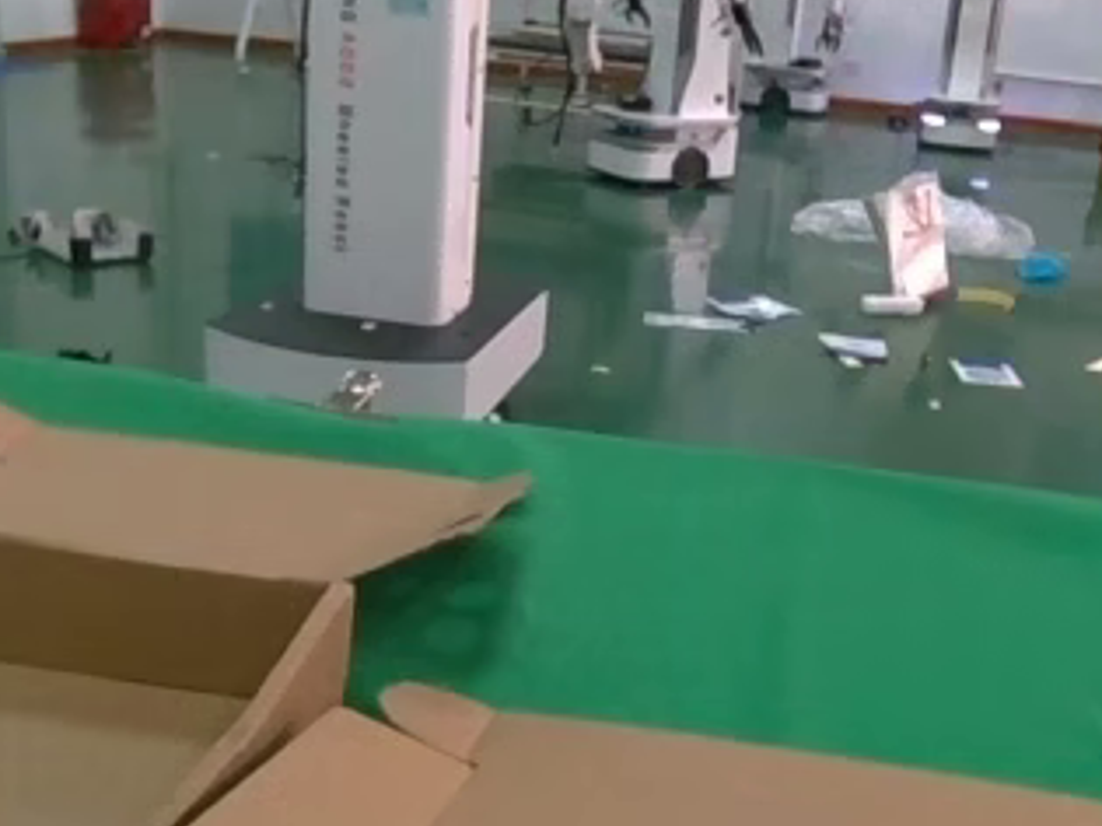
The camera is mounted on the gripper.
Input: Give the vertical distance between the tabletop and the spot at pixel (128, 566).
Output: Approximately 47 millimetres.
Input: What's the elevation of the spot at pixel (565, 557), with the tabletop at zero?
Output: Approximately 0 millimetres.
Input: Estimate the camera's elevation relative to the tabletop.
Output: Approximately 287 millimetres.
